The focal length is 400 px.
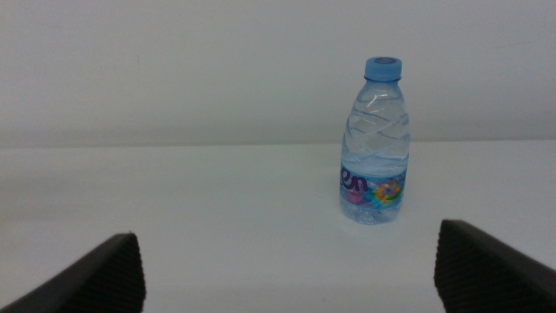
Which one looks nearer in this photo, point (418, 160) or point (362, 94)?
point (362, 94)

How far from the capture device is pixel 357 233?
0.420m

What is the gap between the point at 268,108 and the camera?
64.2cm

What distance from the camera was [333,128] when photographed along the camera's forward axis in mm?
661

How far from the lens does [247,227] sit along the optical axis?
1.413 feet

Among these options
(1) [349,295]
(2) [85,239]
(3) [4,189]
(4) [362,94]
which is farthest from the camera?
(3) [4,189]

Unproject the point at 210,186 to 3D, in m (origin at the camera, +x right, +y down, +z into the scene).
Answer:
(-0.085, 0.038, 0.504)

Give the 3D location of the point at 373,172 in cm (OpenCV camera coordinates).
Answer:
(8.9, 1.5, 37.9)

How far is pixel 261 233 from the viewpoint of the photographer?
1.380ft

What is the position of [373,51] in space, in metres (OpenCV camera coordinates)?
(0.141, -0.155, 0.605)

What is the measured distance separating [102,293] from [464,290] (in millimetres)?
89

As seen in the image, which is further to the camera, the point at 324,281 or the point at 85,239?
the point at 85,239

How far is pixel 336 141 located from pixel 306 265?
0.327 metres

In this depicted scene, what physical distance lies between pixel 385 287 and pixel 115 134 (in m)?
0.485

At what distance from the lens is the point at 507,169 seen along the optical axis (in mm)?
533

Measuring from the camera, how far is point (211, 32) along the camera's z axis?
1.922ft

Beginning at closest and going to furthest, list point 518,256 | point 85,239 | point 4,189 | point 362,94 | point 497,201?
point 518,256
point 362,94
point 85,239
point 497,201
point 4,189

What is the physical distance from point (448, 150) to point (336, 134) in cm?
17.0

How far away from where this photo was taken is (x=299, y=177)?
1.719ft

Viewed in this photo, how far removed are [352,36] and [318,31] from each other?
0.164ft

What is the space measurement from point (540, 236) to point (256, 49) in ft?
1.383

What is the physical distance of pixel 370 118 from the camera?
1.224 feet
